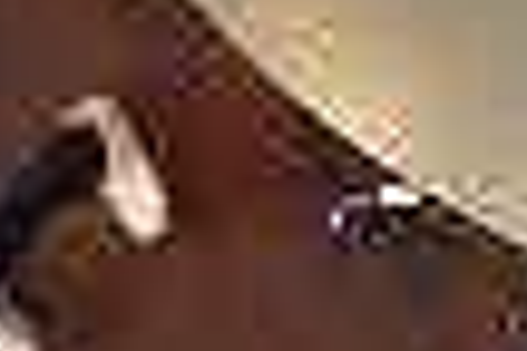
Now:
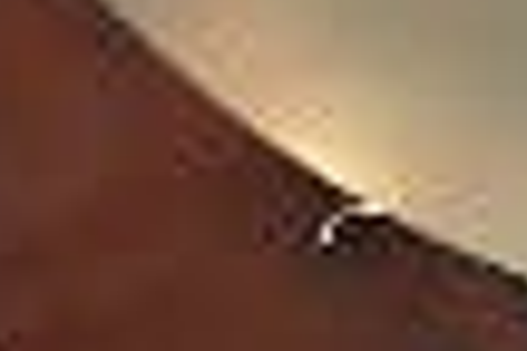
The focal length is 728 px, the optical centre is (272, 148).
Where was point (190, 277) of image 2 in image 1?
[199, 252]
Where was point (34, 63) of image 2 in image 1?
[64, 27]
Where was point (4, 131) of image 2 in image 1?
[29, 92]
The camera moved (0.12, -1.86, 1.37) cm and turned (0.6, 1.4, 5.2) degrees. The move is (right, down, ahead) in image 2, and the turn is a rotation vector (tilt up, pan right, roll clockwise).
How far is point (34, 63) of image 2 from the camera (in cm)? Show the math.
Same point in image 1: (64, 27)
Lens distortion: too large to triangulate
Estimated depth ≈ 125.8 cm
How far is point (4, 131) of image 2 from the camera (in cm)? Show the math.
Same point in image 1: (29, 92)
Lens distortion: too large to triangulate
Estimated depth ≈ 132.4 cm
